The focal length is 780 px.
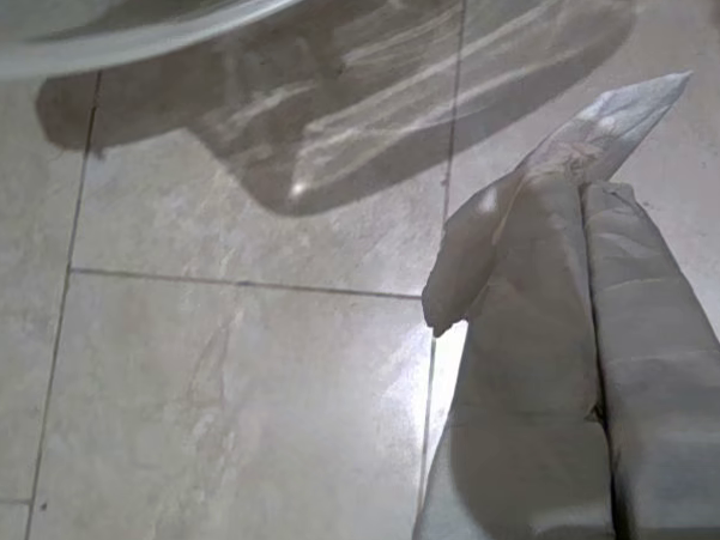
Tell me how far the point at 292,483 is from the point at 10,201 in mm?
344

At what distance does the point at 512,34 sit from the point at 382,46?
117 mm

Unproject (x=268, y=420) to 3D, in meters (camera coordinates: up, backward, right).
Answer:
(-0.125, -0.676, -0.072)

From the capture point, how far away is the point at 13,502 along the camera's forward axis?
2.302 feet

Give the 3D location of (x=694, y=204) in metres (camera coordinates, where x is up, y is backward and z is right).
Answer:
(0.057, -0.639, 0.291)

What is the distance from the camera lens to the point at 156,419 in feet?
2.27

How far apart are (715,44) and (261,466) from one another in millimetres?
540

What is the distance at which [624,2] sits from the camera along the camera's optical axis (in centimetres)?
66.8

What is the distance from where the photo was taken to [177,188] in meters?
0.71

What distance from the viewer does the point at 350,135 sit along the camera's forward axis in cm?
69.3

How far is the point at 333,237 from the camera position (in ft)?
2.25

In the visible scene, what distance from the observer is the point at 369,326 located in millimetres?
672

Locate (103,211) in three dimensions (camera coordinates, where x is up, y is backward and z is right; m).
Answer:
(0.051, -0.718, -0.215)

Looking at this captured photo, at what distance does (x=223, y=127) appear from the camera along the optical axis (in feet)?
2.33

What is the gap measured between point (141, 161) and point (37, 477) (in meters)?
0.28

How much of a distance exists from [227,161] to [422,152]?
0.557 ft

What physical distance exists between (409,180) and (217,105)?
18.2 centimetres

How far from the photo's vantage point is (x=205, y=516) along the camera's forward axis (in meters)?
0.68
